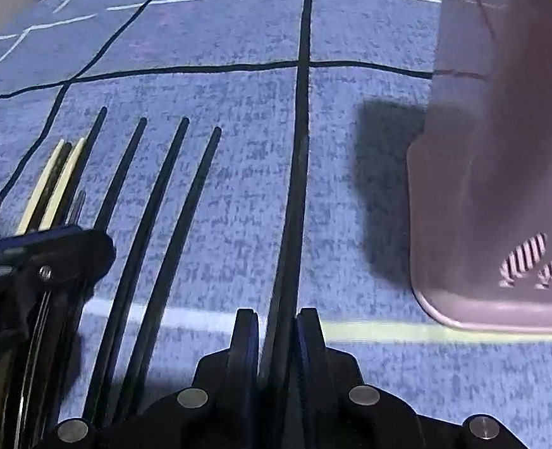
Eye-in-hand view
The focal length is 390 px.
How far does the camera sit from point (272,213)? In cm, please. 15.4
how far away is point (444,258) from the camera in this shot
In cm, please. 11.4
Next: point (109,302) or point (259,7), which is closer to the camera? point (109,302)
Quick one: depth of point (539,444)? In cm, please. 8.8
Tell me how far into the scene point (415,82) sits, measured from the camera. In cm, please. 20.2
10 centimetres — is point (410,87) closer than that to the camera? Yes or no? No.
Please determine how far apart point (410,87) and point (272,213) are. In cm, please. 11.3
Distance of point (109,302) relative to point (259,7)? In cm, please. 26.0
